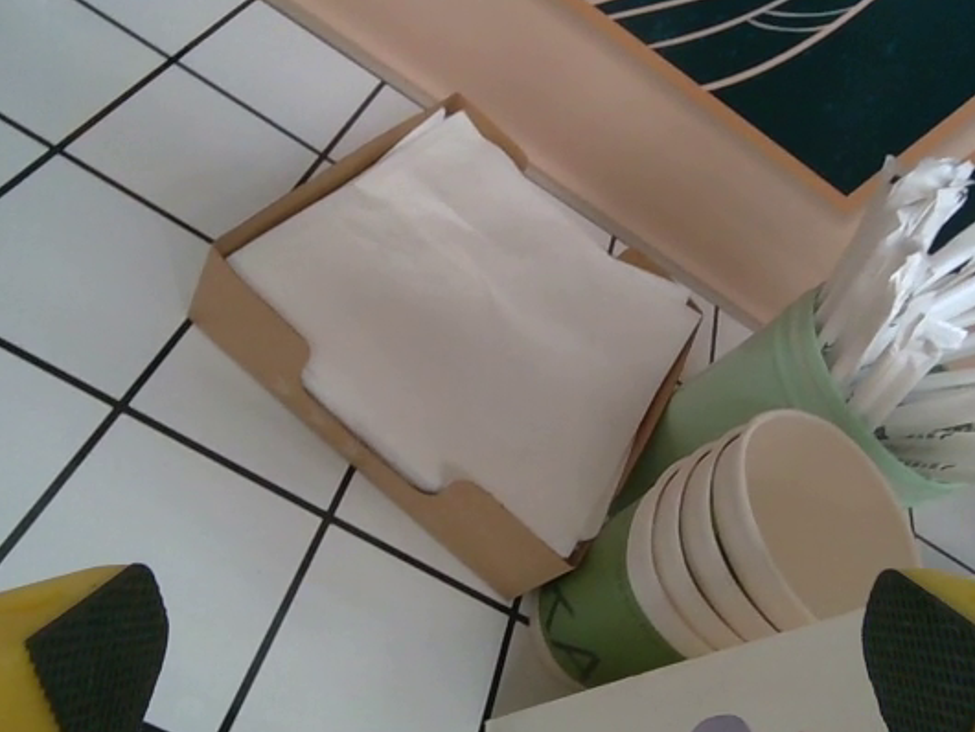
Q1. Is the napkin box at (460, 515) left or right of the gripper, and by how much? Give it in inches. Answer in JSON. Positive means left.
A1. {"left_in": 0.9}

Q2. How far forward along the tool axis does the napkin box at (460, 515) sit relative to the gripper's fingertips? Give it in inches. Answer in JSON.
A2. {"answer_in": 7.2}

